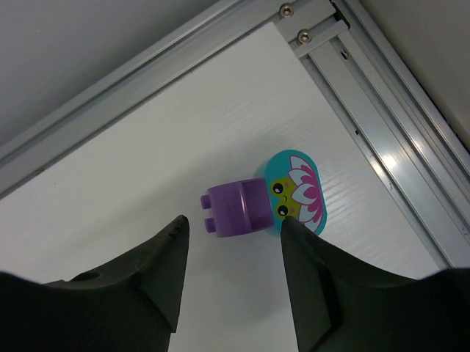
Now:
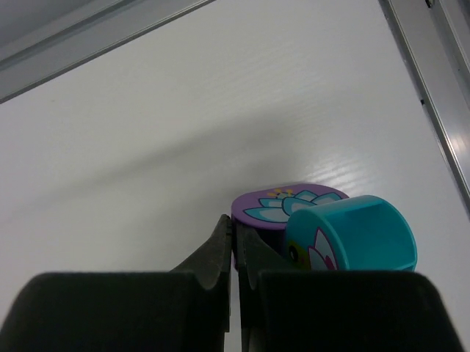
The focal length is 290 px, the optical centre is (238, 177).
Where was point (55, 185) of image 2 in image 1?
[66, 254]
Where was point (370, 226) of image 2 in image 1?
moved
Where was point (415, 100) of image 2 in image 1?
[345, 135]
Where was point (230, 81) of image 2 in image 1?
[198, 144]
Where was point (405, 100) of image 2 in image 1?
[338, 136]
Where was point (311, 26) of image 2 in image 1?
[255, 91]
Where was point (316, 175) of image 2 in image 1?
hidden
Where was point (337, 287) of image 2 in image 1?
on the gripper
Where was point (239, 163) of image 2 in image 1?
hidden
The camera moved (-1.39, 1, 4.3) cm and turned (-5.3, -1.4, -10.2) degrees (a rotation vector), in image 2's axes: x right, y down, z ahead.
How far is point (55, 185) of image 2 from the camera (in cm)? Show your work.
In image 1: (66, 254)
Lens distortion: small
With the camera's turn undone = (66, 254) rotated by (5.3, 1.4, 10.2) degrees = (70, 195)
Disparity in x = 70 − 55 = 15 px
Pixels from centre = 70 − 238 = -168 px
Depth = (focal length × move right − pixels from centre × move ahead) ÷ disparity = (290 × (-1.39) − (-168) × 4.3) ÷ 15 = (-403.1 − (-722.4)) ÷ 15 = 319.3 ÷ 15 = 21.3 cm
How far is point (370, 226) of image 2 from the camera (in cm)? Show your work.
In image 1: it moved, so can't triangulate
Estimated depth ≈ 10.4 cm
